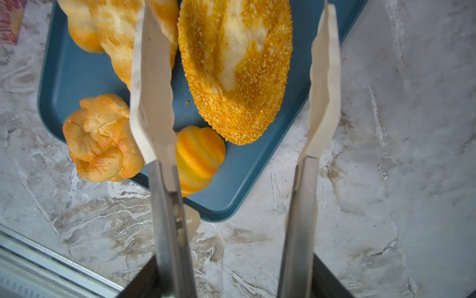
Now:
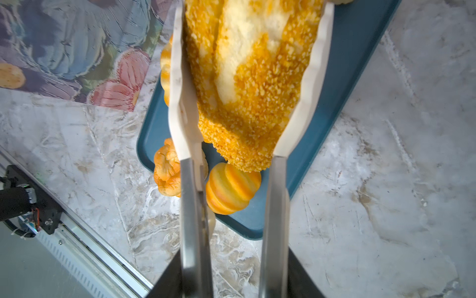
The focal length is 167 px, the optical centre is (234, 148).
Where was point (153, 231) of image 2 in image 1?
[89, 218]
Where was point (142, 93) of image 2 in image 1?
[33, 19]
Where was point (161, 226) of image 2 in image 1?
[99, 212]
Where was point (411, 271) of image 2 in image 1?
[361, 236]
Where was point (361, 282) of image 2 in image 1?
[318, 250]
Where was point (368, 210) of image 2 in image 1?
[334, 185]
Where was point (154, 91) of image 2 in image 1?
[52, 17]
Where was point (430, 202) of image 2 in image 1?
[390, 176]
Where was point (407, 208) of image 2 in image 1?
[369, 182]
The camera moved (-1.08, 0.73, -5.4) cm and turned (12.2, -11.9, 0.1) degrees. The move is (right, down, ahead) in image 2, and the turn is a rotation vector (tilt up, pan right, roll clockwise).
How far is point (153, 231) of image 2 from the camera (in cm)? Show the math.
Same point in image 1: (89, 218)
Lens distortion: small, but non-square pixels can throw off triangulation
Depth by eye ≈ 31.9 cm
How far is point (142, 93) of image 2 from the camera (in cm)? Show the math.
Same point in image 1: (33, 19)
Lens distortion: small, but non-square pixels can throw off triangulation
Depth by eye ≈ 30.9 cm
